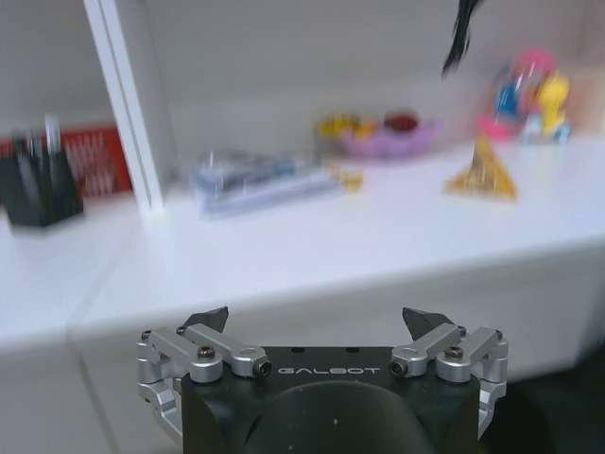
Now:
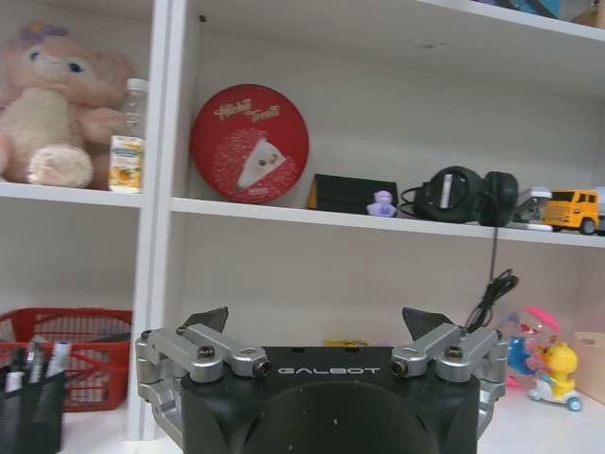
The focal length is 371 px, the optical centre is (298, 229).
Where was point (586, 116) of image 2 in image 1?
out of view
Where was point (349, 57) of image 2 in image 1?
out of view
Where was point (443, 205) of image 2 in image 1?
out of view
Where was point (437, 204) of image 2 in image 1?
out of view
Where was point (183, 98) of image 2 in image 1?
out of view
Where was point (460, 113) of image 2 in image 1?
out of view
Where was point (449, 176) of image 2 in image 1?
out of view
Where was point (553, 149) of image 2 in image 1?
out of view
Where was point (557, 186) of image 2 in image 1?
out of view
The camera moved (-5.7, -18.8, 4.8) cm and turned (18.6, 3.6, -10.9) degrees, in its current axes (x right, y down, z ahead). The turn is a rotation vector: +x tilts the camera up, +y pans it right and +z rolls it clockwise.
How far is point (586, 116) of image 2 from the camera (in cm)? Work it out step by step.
Same point in image 1: out of view, so can't triangulate
Estimated depth: about 88.5 cm
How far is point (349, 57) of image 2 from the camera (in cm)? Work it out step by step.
Same point in image 1: out of view, so can't triangulate
Estimated depth: about 76.1 cm
